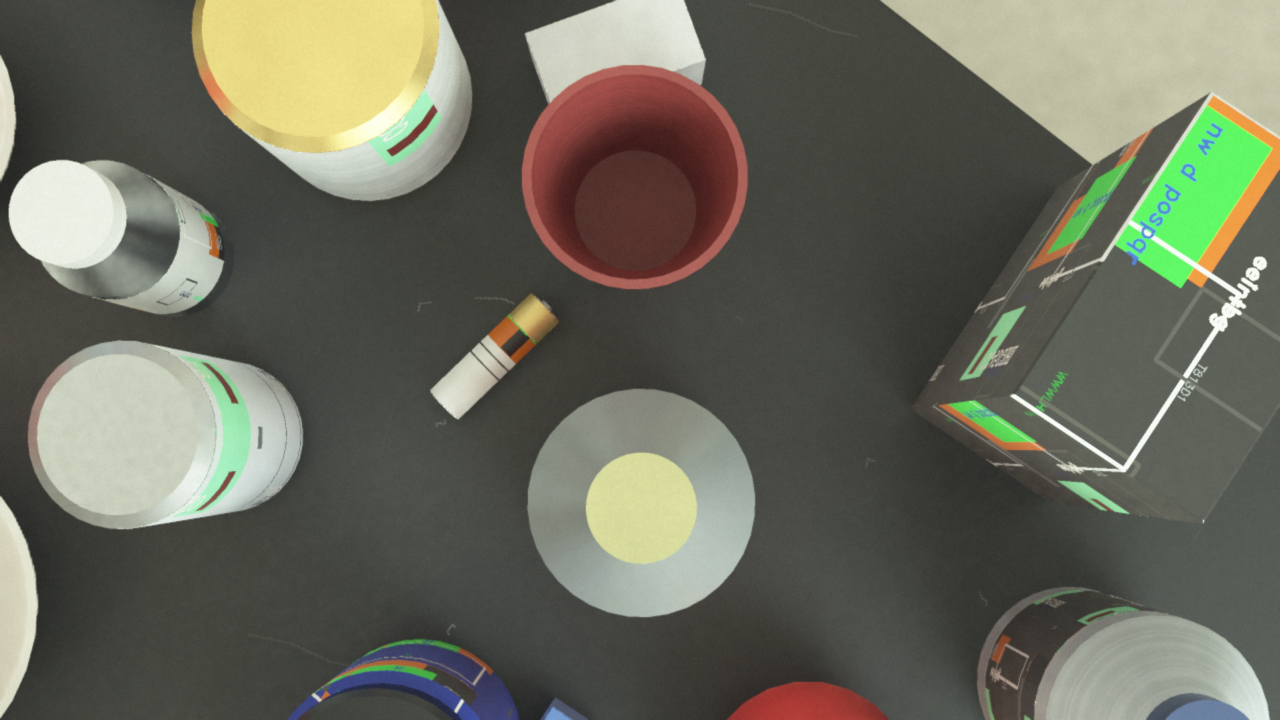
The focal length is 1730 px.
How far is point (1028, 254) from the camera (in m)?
0.582
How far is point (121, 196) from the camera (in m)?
0.510
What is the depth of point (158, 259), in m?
0.532
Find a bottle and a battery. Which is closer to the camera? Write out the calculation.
Bottle: pixel (122, 236), depth: about 51.3 cm
Battery: pixel (494, 356), depth: about 60.3 cm
Compare the depths: 51.3 < 60.3
Closer to the camera: bottle
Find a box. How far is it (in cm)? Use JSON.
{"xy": [1132, 326], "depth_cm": 45.0}
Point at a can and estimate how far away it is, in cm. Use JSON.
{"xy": [340, 87], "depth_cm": 51.1}
